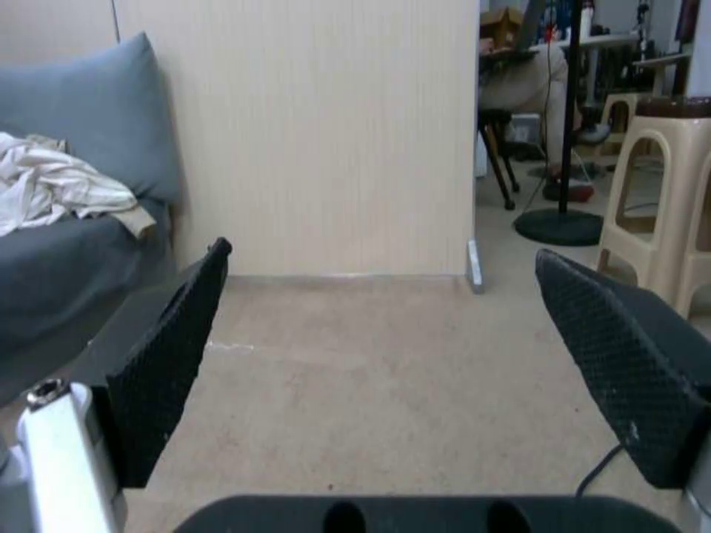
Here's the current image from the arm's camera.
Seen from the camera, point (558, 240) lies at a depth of 1504 mm.
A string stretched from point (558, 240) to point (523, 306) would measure 544 mm.
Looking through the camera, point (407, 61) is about 1165 mm away.
